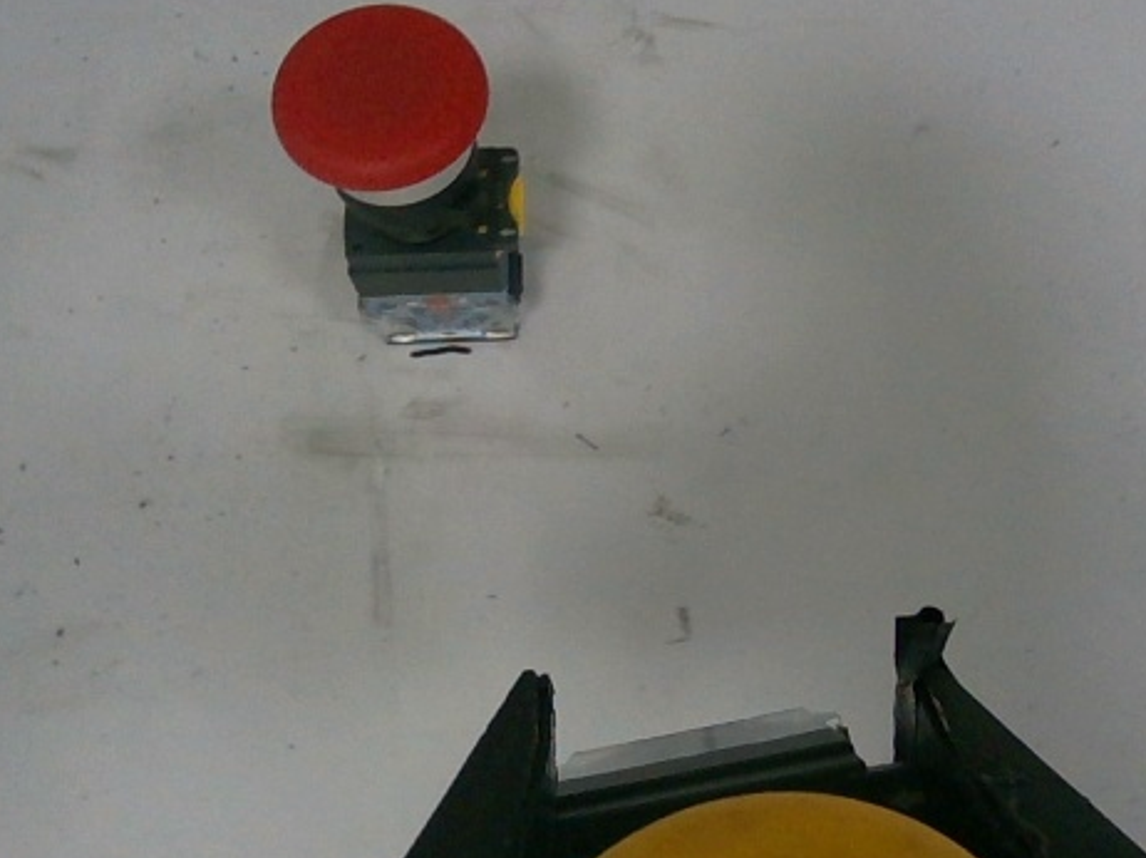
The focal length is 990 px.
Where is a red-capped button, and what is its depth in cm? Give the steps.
Pixel: (383, 90)
Opposite edges: (274, 100), (487, 100)
Size in pixels = 487 - 274 = 213 px
Real size ~ 3.7 cm
Depth = focal length * real size / size in pixels = 990 * 3.7 / 213 = 17.2 cm
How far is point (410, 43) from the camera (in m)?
0.177
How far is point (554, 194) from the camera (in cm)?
25.3
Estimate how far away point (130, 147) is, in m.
0.261
